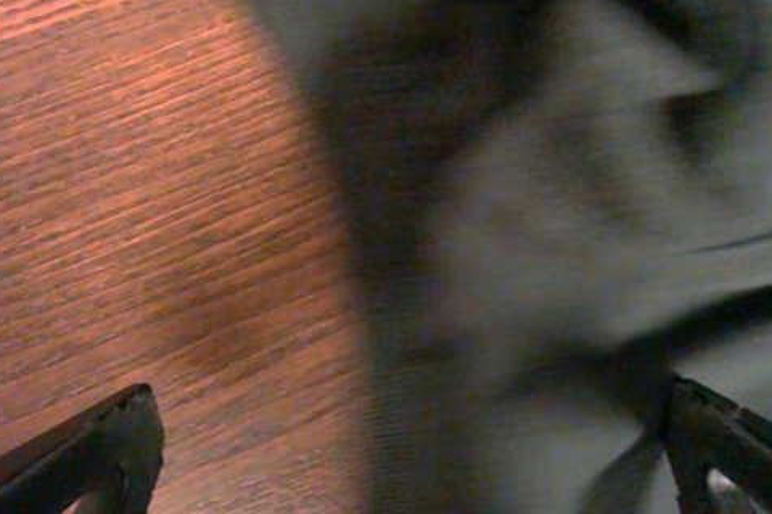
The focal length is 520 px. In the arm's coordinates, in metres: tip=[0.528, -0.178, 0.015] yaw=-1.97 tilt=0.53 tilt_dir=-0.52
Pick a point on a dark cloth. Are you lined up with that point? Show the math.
Dark cloth: pixel (624, 110)
Where the gripper would land: (405, 386)
Error right in the image ≈ 0.049 m
Error up in the image ≈ 0.062 m
Image right, in the arm's axes = (cos(yaw), sin(yaw)) = (cos(-1.97), sin(-1.97)) = (-0.389, -0.921)
Image up, in the arm's axes = (-sin(yaw), cos(yaw)) = (0.921, -0.389)
Move = error right × image right + error up × image up = 0.049 × (-0.389, -0.921) + 0.062 × (0.921, -0.389) = (0.038, -0.069) m
Goal = tip + move = (0.528, -0.178) + (0.038, -0.069) = (0.566, -0.247) m
Distance to move = √(0.038² + (-0.069)²) = 0.079 m
Lined up (within 0.02 m)? 0.079 ≥ 0.02, so no
